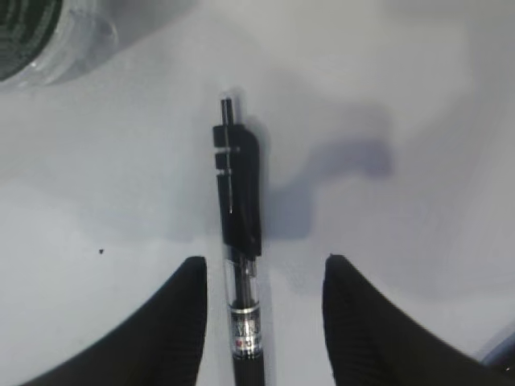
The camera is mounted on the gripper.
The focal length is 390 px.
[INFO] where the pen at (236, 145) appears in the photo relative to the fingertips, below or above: above
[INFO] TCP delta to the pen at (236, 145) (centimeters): left 1.0, then up 3.4, then forward 3.3
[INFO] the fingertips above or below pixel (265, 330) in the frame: above
